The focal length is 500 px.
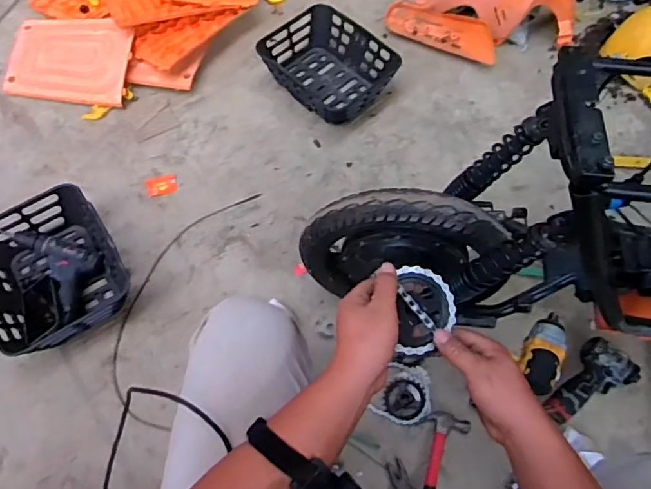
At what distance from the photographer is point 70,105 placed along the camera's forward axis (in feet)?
4.328

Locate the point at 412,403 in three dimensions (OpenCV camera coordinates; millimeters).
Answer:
(175, 318, 1008)

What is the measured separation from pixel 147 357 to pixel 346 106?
774 mm

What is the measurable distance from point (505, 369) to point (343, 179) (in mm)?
803

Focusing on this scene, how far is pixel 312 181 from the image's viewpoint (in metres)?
1.252

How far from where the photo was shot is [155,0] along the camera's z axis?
1.407 meters

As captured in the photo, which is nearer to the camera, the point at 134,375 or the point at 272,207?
the point at 134,375

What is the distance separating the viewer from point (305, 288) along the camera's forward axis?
3.712ft

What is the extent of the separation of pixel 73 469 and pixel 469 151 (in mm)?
1167

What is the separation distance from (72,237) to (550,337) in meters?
0.998

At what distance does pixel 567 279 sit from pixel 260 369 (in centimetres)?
60.0

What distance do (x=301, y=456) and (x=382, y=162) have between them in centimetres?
96.8

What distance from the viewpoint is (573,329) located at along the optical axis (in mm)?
1117

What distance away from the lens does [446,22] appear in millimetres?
1483

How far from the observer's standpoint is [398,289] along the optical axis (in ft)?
1.817

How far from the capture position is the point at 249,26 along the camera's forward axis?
149.6cm

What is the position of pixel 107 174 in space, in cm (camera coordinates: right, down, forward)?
(-52.6, -16.9, 121.9)

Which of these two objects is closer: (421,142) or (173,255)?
(173,255)

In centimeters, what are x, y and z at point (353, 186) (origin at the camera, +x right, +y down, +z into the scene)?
(6.8, -14.1, 123.0)

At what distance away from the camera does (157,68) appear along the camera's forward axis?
52.10 inches

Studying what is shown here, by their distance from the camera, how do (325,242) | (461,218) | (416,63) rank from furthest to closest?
(416,63) > (325,242) > (461,218)

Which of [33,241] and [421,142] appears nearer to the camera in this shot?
[33,241]

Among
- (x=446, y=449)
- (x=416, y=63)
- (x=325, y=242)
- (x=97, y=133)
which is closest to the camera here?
(x=325, y=242)
